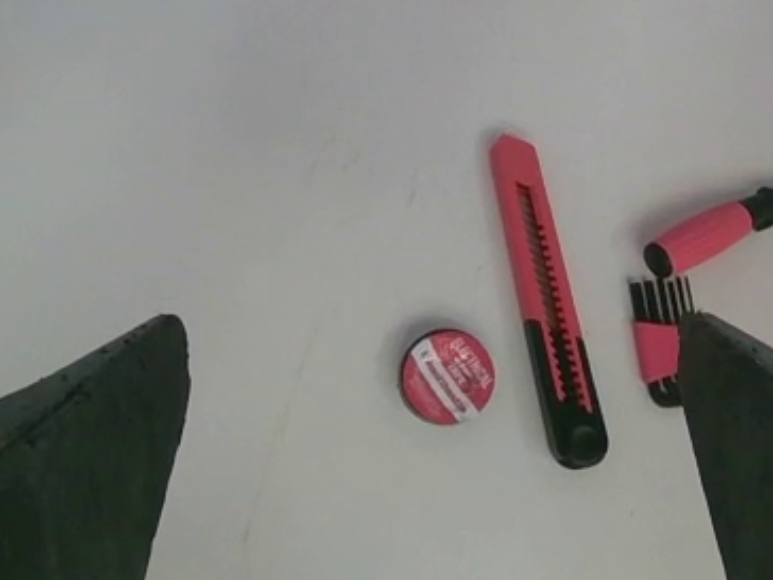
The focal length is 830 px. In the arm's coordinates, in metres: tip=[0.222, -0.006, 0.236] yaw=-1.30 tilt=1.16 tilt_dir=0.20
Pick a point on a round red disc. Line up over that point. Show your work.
Round red disc: pixel (449, 368)
Spot straight below the gripper: (358, 417)
Gap right in the image ≈ 0.039 m
Gap up in the image ≈ 0.020 m
Image right, in the arm's axes = (cos(yaw), sin(yaw)) = (cos(-1.30), sin(-1.30)) = (0.267, -0.964)
Image up, in the arm's axes = (-sin(yaw), cos(yaw)) = (0.964, 0.267)
Move = gap right * image right + gap up * image up = 0.039 * (0.267, -0.964) + 0.020 * (0.964, 0.267) = (0.030, -0.032) m
New position = tip + move = (0.222, -0.006) + (0.030, -0.032) = (0.252, -0.038) m
Length of the move = sqrt(0.030^2 + (-0.032)^2) = 0.044 m
Lined up before moving (within 0.02 m)? 0.044 >= 0.02, so no
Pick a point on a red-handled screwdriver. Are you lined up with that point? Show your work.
Red-handled screwdriver: pixel (703, 236)
Spot straight below the gripper: (358, 417)
Gap right in the image ≈ 0.161 m
Gap up in the image ≈ 0.084 m
Image right, in the arm's axes = (cos(yaw), sin(yaw)) = (cos(-1.30), sin(-1.30)) = (0.267, -0.964)
Image up, in the arm's axes = (-sin(yaw), cos(yaw)) = (0.964, 0.267)
Move = gap right * image right + gap up * image up = 0.161 * (0.267, -0.964) + 0.084 * (0.964, 0.267) = (0.124, -0.133) m
New position = tip + move = (0.222, -0.006) + (0.124, -0.133) = (0.346, -0.139) m
Length of the move = sqrt(0.124^2 + (-0.133)^2) = 0.182 m
Lined up (within 0.02 m)? 0.182 >= 0.02, so no
